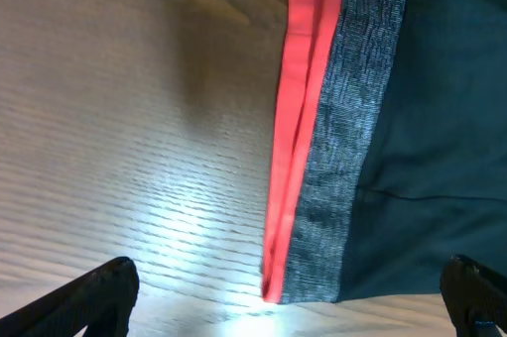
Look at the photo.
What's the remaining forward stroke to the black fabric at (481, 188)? 132 mm
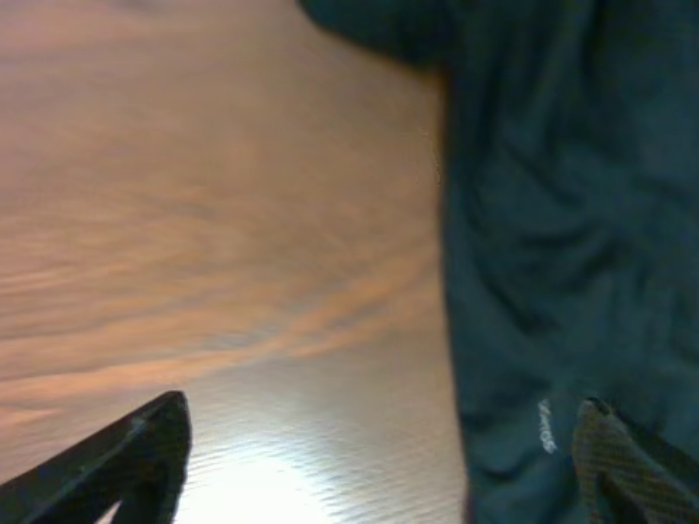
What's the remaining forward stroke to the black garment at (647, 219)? 211 mm
